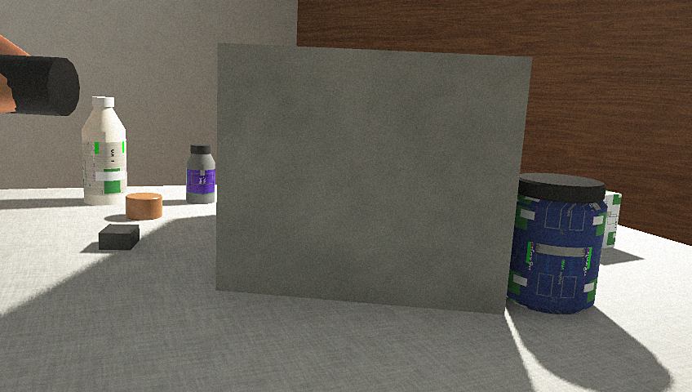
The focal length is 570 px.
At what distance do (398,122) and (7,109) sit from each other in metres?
0.377

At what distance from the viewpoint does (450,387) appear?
374mm

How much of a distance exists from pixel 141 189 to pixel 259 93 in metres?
0.563

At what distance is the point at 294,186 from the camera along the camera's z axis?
49.9 centimetres

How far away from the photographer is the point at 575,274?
0.496m

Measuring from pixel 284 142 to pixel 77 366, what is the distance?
0.232 m

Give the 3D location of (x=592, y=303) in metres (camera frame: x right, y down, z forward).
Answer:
(0.222, 0.097, 0.515)

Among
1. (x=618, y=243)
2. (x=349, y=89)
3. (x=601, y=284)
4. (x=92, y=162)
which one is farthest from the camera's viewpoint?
(x=92, y=162)

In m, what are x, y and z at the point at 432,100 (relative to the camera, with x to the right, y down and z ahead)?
(0.072, -0.079, 0.474)

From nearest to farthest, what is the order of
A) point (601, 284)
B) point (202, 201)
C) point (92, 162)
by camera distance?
point (601, 284)
point (92, 162)
point (202, 201)

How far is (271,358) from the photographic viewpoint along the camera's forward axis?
1.313 ft

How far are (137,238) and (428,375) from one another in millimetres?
410

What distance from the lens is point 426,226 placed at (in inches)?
19.45

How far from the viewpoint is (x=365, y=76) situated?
1.562ft

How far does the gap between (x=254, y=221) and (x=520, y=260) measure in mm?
241

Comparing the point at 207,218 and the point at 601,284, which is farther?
the point at 207,218

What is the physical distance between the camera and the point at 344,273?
0.509 m

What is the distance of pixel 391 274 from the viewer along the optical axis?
0.505 m

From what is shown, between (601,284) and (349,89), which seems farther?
(601,284)

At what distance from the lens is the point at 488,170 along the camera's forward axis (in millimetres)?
480

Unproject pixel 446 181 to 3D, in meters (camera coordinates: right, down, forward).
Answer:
(0.085, -0.012, 0.485)

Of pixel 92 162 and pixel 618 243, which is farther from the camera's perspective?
pixel 92 162

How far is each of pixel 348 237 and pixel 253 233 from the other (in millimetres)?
86
